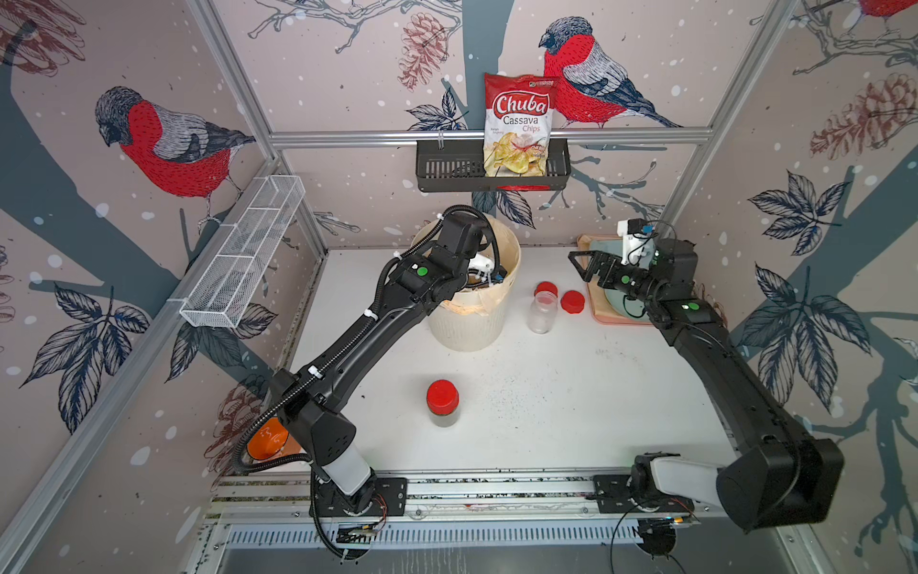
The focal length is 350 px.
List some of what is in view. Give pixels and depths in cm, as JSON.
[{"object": "red jar lid", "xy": [547, 285], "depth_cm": 113.2}, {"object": "white wire mesh basket", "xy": [243, 247], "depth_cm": 81.1}, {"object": "Chuba cassava chips bag", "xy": [518, 108], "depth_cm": 85.8}]
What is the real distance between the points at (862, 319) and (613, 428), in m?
0.507
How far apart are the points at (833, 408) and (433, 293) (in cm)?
79.9
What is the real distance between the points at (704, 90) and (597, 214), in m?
0.440
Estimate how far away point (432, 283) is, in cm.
49.4
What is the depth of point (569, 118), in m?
0.959
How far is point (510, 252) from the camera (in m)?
0.871
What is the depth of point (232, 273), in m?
0.755
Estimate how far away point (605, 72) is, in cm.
87.5
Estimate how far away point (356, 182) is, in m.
1.095
